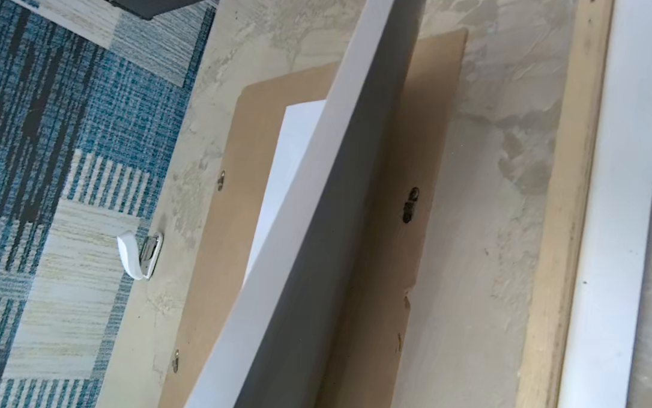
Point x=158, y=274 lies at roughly 55 cm from the camera.
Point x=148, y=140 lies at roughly 68 cm from the camera.
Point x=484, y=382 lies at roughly 20 cm from the camera.
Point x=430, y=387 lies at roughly 22 cm from the camera.
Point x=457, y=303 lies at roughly 23 cm from the camera.
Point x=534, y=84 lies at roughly 23 cm from the camera.
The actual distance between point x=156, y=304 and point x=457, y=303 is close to 43 cm.
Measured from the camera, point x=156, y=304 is 53 cm away.
